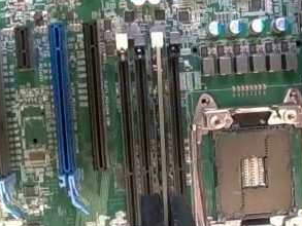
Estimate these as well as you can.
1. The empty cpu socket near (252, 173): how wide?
4.8cm.
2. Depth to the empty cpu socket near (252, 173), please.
25.8cm.
